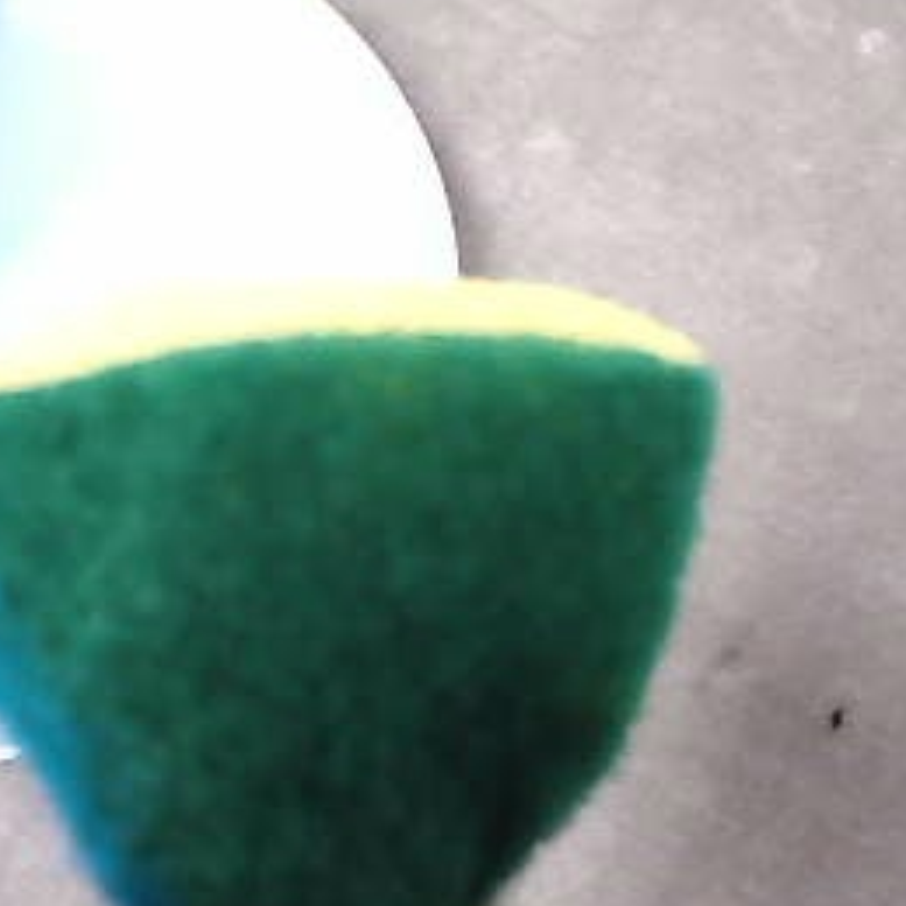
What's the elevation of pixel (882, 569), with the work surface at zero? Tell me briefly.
It's 0 millimetres up.
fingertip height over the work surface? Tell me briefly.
The drop is 172 millimetres.
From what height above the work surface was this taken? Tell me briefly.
The camera is at 306 millimetres.
